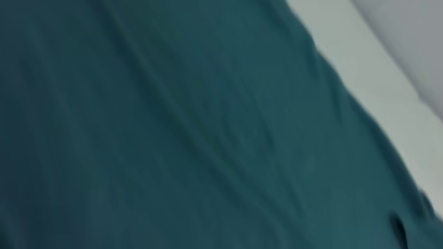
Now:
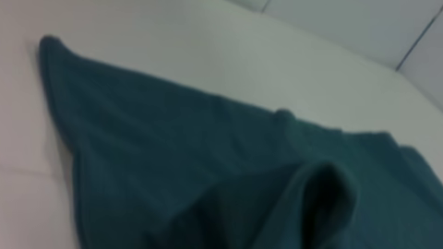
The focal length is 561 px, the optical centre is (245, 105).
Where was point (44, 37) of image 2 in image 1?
out of view
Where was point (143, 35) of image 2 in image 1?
out of view
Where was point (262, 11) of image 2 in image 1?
out of view
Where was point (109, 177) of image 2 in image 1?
out of view
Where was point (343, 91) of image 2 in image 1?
out of view
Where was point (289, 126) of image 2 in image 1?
out of view
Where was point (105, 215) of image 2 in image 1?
out of view
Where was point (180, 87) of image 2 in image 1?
out of view
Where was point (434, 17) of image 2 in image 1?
out of view
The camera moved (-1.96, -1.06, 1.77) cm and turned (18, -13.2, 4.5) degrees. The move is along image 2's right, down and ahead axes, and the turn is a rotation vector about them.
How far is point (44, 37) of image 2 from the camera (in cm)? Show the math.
In image 1: out of view, so can't triangulate
Estimated depth ≈ 48.7 cm
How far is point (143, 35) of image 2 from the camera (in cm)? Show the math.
In image 1: out of view, so can't triangulate
Estimated depth ≈ 63.7 cm
